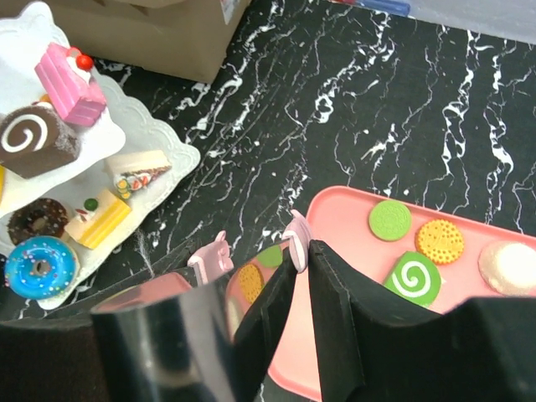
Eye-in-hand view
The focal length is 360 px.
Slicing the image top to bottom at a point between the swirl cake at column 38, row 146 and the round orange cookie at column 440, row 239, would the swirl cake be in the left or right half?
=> left
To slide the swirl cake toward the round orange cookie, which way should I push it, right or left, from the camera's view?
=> right
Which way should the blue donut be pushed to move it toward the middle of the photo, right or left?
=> right
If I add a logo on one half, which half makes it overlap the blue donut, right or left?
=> left
